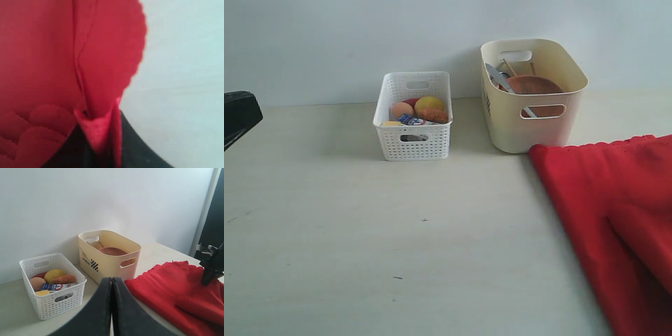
Given the surface at 145,94 and the surface at 111,146, return the one closer to the camera. Reply in plain English.
It's the surface at 111,146.
Find the distance between the surface at 202,108 and the camera. Report lengths in inches. A rough figure will do. Reply in plain English.
About 5 inches from the camera.
How far is the surface at 179,167 from where the picture was taken in inches? A rough figure will do. Reply in plain English.
Roughly 6 inches.
